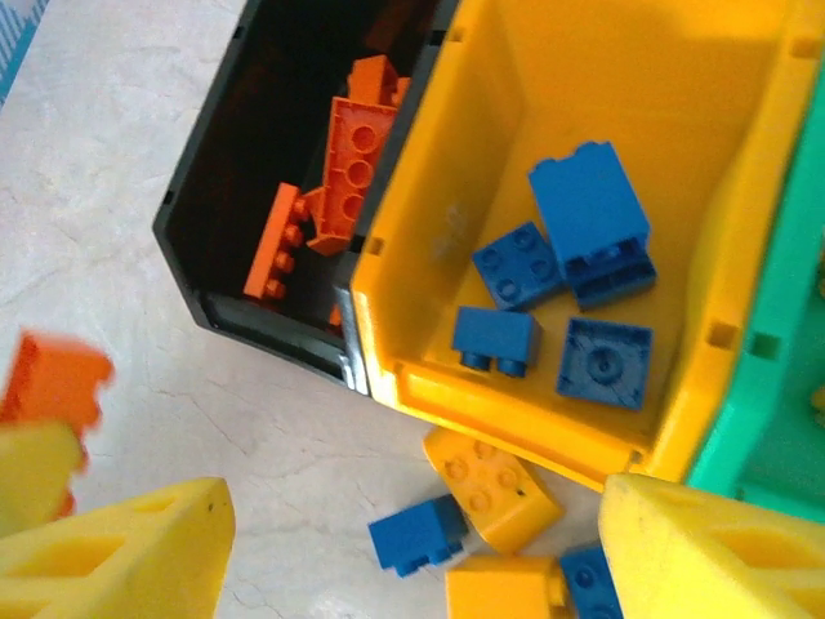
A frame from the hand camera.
Q1. If your eyes travel down the frame, which of the blue brick located at [606, 361] or the yellow brick located at [508, 503] is the final one they meet?
A1. the yellow brick

Q2. From the camera's view, which side of the gripper, right or left, is the same side the blue brick located at [606, 361] is on?
A2. right

